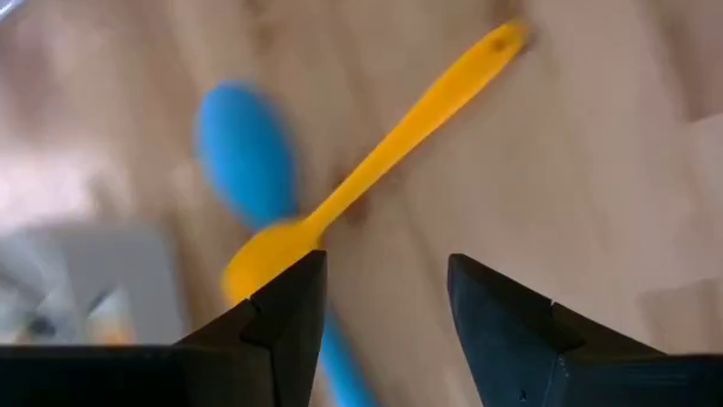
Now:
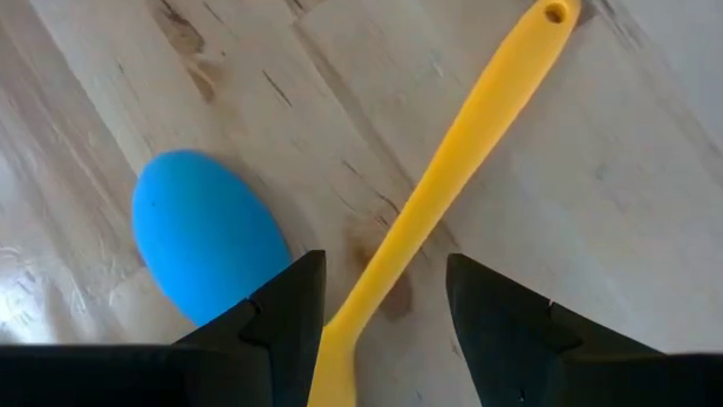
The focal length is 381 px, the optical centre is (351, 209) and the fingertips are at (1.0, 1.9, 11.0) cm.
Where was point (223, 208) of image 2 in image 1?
[255, 129]
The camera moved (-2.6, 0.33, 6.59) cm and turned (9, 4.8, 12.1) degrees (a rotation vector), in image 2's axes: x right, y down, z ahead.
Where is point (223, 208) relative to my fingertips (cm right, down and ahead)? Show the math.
In image 1: (255, 129)
Lens distortion: small
Without the rotation = (255, 129) rotated by (-9, -4.8, -12.1) degrees = (214, 214)
Parallax in x = 214 - 223 = -9 px, too small to triangulate
Depth by eye ≈ 14.4 cm
Right of the camera = (x - centre x) · depth / focal length = (223 - 351) · 14.4 / 381 = -4.8 cm
Down from the camera = (y - centre y) · depth / focal length = (208 - 209) · 14.4 / 381 = 0.0 cm
From the fingertips = (right, down, depth) - fingertips = (-4.8, 0.0, 14.4) - (1.0, 1.9, 11.0) = (-5.8, -1.9, 3.4) cm
Between the fingers? no
